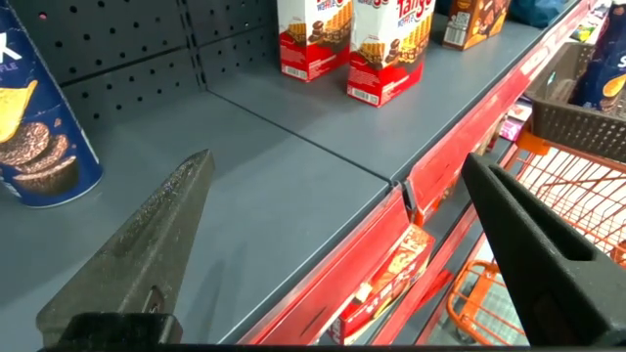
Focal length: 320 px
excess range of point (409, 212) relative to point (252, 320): 113 millimetres
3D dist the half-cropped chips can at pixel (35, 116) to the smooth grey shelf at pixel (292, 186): 212 millimetres
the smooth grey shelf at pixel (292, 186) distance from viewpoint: 301 millimetres
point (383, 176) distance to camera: 311 millimetres
